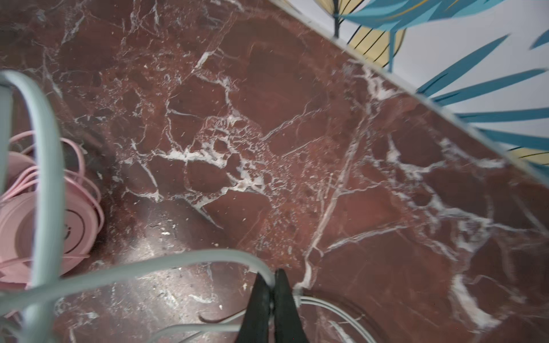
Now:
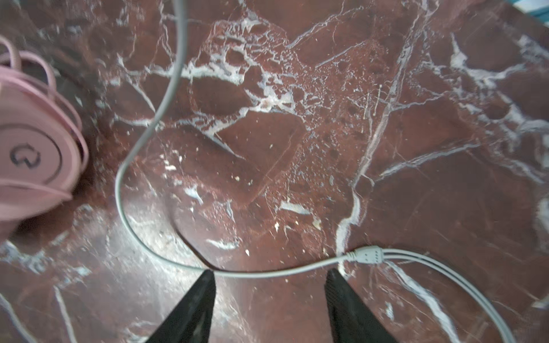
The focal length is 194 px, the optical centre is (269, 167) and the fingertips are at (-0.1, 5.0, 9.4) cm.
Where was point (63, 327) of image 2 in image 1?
out of view
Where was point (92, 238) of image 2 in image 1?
[101, 288]
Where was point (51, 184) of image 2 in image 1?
[76, 250]
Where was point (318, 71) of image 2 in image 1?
[283, 160]
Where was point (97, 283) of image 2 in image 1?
[102, 326]
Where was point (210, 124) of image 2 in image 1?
[198, 199]
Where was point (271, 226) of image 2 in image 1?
[240, 286]
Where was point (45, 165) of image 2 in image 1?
[73, 235]
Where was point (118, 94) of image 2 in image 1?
[130, 171]
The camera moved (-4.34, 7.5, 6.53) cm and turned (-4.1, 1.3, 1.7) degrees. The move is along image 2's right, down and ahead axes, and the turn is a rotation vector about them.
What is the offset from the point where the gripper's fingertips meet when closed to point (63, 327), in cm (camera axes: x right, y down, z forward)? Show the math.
Match in image 1: out of view, so can't triangulate
Depth ≈ 20.3 cm
Right of the camera ≈ -21.7 cm
Down from the camera ≈ 15.8 cm
Offset = (right, down, depth) - fingertips = (-21.7, 15.8, 20.3) - (-0.1, 5.0, 9.4) = (-21.6, 10.8, 10.9) cm
Is that point where the fingertips would close? no
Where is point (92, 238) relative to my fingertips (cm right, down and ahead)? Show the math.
Match in image 1: (101, 288)
Lens distortion: small, but non-square pixels can throw off triangulation
Depth ≈ 21.4 cm
Right of the camera ≈ -19.7 cm
Down from the camera ≈ 7.4 cm
Offset = (right, down, depth) - fingertips = (-19.7, 7.4, 21.4) - (-0.1, 5.0, 9.4) = (-19.6, 2.4, 12.0) cm
Is that point where the fingertips would close? no
